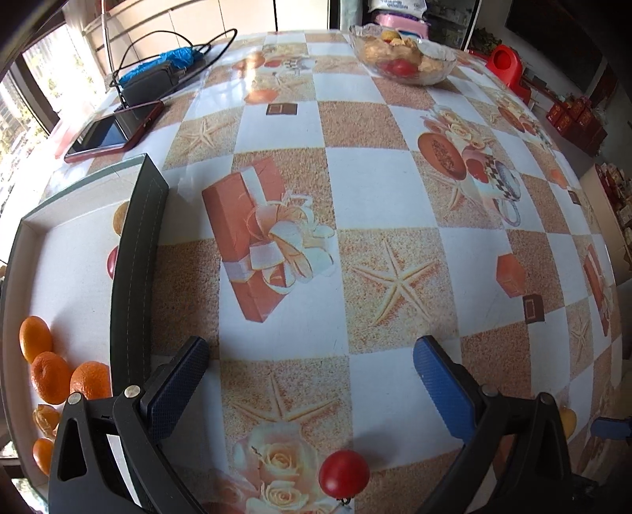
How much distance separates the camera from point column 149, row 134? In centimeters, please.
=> 16.4 cm
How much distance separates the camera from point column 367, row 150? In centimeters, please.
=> 14.6 cm
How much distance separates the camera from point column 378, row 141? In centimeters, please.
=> 15.0 cm
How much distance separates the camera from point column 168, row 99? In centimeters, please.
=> 18.6 cm
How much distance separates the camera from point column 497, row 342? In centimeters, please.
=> 10.4 cm
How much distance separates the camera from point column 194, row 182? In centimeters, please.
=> 13.8 cm
